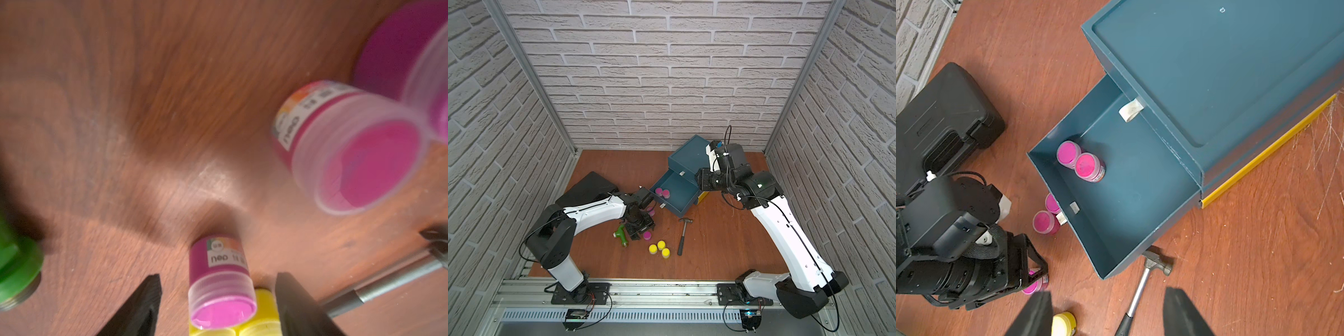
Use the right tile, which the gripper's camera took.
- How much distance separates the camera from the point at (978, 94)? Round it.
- 53 centimetres
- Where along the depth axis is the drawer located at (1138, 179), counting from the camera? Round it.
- 40 centimetres
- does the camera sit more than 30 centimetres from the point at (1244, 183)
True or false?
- true
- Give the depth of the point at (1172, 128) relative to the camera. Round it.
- 22 centimetres
